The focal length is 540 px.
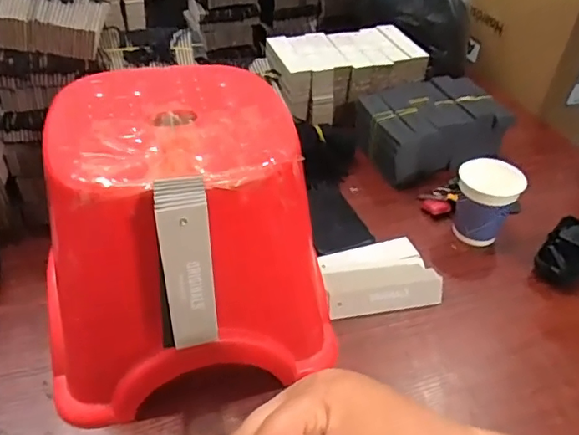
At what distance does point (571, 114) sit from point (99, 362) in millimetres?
871

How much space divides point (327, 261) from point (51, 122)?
0.33 metres

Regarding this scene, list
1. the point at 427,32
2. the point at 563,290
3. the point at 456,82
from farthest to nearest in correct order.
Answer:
1. the point at 427,32
2. the point at 456,82
3. the point at 563,290

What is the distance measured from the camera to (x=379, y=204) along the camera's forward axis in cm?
73.3

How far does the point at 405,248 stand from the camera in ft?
2.13

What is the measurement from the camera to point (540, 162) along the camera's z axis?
845mm

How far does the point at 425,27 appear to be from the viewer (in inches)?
36.44

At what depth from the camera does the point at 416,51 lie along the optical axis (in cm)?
85.4

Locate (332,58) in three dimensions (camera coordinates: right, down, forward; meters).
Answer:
(0.064, -0.240, 0.819)

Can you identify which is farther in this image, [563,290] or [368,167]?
[368,167]

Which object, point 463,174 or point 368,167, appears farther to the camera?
point 368,167

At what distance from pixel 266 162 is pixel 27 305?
1.101 feet

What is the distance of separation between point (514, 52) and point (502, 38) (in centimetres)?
4.1

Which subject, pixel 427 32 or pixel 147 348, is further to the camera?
pixel 427 32

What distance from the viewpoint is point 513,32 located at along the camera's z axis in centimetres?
98.2

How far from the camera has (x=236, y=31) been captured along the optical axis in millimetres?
974

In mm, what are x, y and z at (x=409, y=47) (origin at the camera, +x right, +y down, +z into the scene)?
(191, -271, 864)

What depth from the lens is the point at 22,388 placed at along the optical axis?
1.610 ft

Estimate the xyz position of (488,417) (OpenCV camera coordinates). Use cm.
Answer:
(18.0, 18.0, 49.2)

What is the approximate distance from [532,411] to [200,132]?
39.3cm

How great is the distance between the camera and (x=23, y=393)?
0.49 meters

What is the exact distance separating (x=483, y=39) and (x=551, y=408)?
750 millimetres

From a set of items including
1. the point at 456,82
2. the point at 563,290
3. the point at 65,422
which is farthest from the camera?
the point at 456,82
